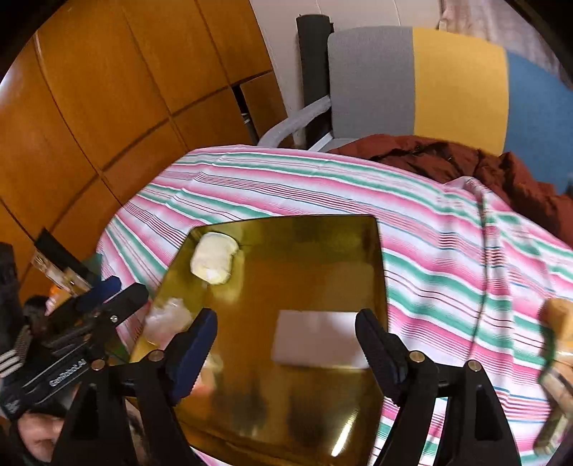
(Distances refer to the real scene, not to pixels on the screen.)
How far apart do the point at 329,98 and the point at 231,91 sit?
20.27 inches

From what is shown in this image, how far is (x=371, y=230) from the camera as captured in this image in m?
0.250

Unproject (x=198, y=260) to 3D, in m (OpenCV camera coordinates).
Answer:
(-0.120, 0.013, 0.289)

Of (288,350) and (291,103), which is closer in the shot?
(288,350)

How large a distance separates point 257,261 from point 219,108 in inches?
38.84

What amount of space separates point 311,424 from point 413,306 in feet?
0.557

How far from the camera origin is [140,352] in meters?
0.210

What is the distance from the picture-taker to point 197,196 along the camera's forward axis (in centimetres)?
49.1

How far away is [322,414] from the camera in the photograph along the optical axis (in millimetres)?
169

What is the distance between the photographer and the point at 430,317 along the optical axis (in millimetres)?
198

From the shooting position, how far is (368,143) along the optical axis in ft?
1.899

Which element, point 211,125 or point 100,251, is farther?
point 211,125

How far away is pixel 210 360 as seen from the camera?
23.5 centimetres

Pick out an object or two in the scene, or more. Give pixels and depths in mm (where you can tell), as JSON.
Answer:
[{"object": "clear round jar", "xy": [166, 318]}, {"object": "gold metal tray", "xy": [286, 394], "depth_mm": 191}, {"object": "cream rolled sock", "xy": [213, 262], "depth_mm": 288}]

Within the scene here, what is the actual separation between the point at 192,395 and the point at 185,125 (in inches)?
39.91

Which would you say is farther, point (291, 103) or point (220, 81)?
point (291, 103)

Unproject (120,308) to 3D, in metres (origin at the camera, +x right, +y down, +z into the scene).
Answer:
(-0.116, 0.040, 0.118)

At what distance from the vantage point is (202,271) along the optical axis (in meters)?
0.280
